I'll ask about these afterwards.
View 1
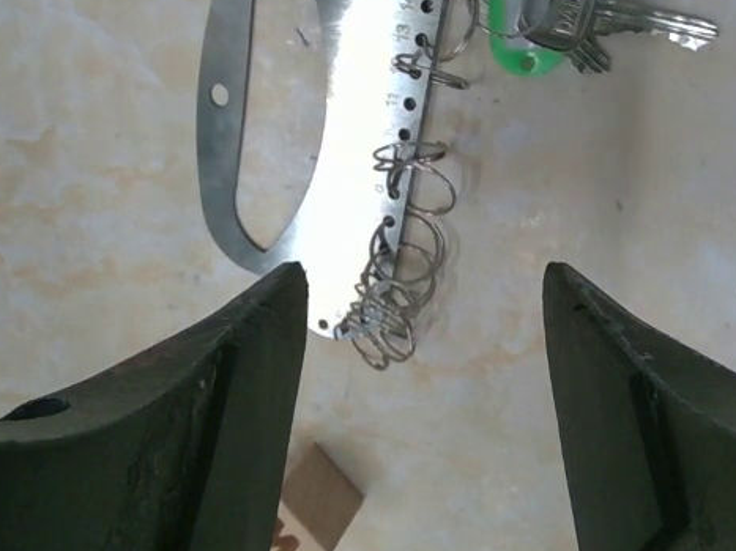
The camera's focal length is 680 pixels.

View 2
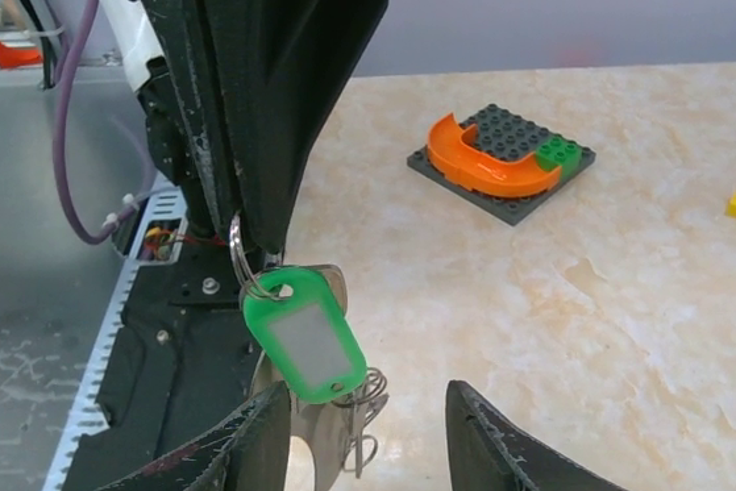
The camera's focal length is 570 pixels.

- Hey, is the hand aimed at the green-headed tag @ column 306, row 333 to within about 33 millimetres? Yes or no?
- yes
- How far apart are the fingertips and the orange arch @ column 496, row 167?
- 396 millimetres from the fingertips.
